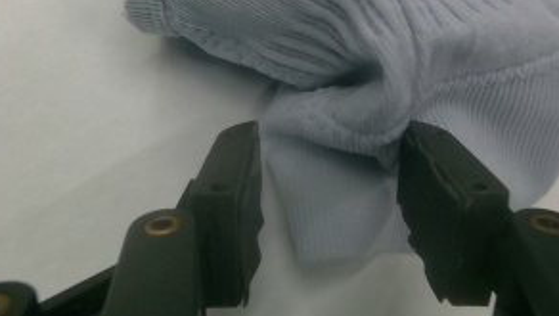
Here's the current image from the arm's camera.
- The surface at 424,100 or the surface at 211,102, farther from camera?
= surface at 211,102
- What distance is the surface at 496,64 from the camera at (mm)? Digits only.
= 95
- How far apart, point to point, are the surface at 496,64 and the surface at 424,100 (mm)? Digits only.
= 19
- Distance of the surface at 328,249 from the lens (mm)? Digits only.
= 99
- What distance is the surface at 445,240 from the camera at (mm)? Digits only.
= 71
